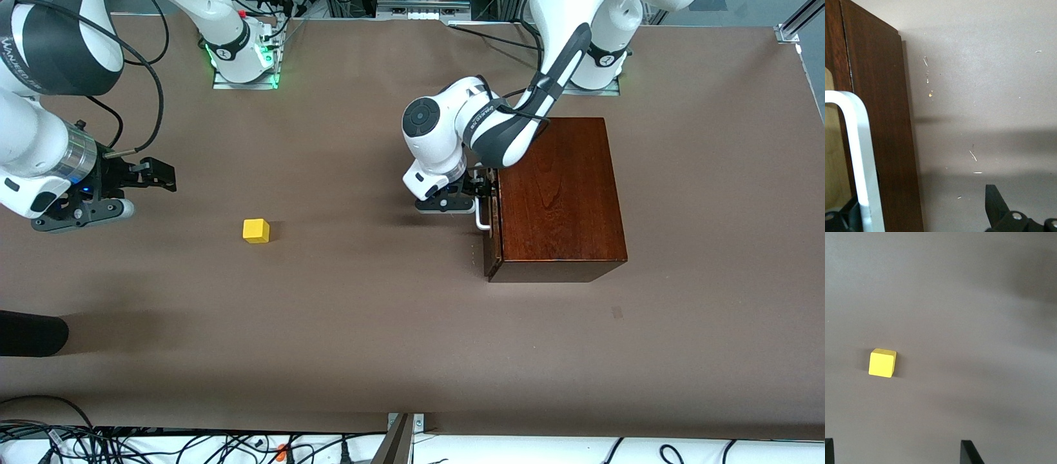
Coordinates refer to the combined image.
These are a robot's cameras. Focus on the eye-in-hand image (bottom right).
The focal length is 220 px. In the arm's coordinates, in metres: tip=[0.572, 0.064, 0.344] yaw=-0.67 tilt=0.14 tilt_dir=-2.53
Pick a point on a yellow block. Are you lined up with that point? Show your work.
Yellow block: pixel (882, 362)
Where the gripper would land: (913, 355)
Offset right in the picture ≈ -0.062 m
Offset up in the picture ≈ -0.005 m
Picture right, in the arm's axes = (cos(yaw), sin(yaw)) = (cos(-0.67), sin(-0.67)) = (0.784, -0.621)
Picture up, in the arm's axes = (-sin(yaw), cos(yaw)) = (0.621, 0.784)
Move = offset right * picture right + offset up * picture up = -0.062 * (0.784, -0.621) + (-0.005) * (0.621, 0.784) = (-0.052, 0.035) m
Target = tip + move = (0.572, 0.064) + (-0.052, 0.035) = (0.520, 0.099) m
Distance to move = sqrt((-0.052)^2 + 0.035^2) = 0.063 m
Lined up (within 0.02 m)? 0.063 >= 0.02, so no
